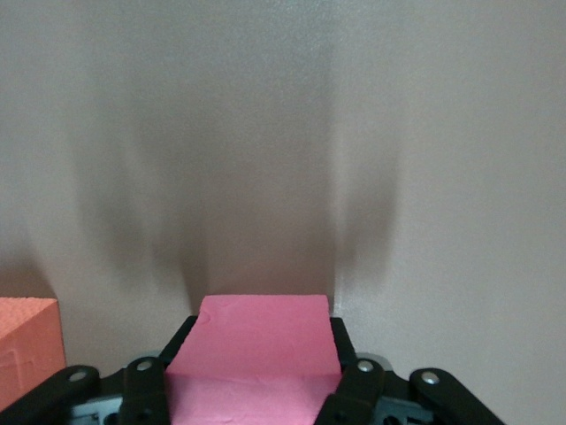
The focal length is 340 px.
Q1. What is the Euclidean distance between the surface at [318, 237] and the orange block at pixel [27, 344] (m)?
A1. 0.137

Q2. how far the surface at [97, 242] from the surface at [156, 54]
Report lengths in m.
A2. 0.088

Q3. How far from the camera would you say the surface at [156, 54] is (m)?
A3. 0.140

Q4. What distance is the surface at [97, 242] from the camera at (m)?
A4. 0.160

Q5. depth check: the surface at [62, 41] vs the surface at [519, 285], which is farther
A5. surface at [519, 285]

